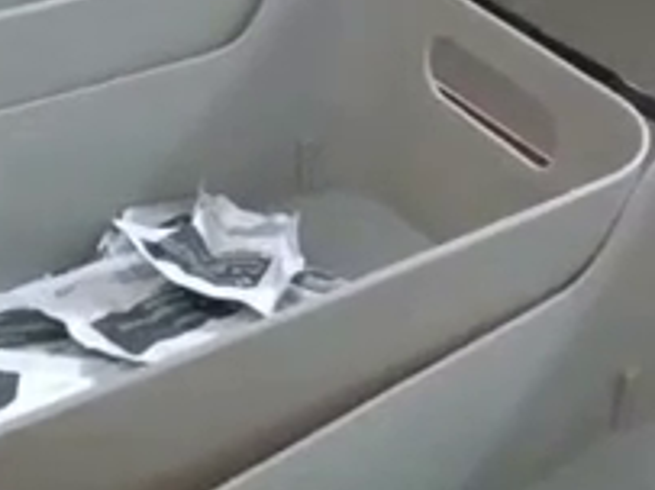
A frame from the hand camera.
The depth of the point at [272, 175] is 33.8 cm.
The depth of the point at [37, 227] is 30.7 cm.
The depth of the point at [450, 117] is 29.7 cm.
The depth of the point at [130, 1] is 29.7 cm.
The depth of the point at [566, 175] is 25.7 cm.
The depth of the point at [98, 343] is 26.4 cm.
